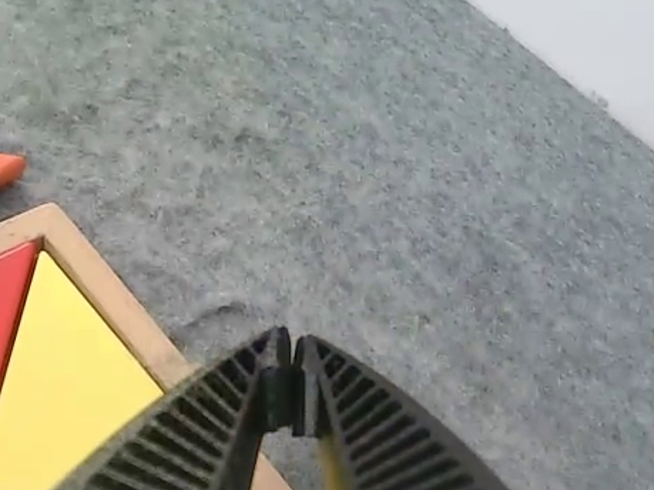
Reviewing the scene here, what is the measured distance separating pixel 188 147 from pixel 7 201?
6.6 cm

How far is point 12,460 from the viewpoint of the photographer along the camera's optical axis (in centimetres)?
16.2

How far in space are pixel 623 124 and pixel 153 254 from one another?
293 mm

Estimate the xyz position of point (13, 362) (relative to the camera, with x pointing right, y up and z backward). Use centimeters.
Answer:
(-8.4, -3.1, -17.5)

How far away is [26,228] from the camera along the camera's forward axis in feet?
0.640

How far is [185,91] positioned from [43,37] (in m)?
0.056

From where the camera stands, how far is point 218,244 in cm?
22.5

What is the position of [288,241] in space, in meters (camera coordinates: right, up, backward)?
(-0.014, 0.001, -0.237)

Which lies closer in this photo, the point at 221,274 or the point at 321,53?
the point at 221,274

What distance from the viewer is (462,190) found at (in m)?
0.289

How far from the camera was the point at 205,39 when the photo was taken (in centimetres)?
28.3

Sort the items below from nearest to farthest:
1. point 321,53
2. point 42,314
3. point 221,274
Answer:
point 42,314, point 221,274, point 321,53

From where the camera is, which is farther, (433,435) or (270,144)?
(270,144)

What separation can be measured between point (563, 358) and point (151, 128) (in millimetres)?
183

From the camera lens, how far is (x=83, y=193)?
0.218 meters

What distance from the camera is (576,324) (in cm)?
26.7

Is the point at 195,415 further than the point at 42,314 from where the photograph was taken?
No

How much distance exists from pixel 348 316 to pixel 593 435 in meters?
0.102

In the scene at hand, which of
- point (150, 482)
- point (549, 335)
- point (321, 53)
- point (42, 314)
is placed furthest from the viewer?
point (321, 53)

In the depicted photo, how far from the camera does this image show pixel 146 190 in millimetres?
227

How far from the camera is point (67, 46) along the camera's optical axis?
25.1cm

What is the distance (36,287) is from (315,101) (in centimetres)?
14.7

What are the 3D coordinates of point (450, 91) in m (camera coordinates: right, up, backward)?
(0.064, 0.079, -0.328)
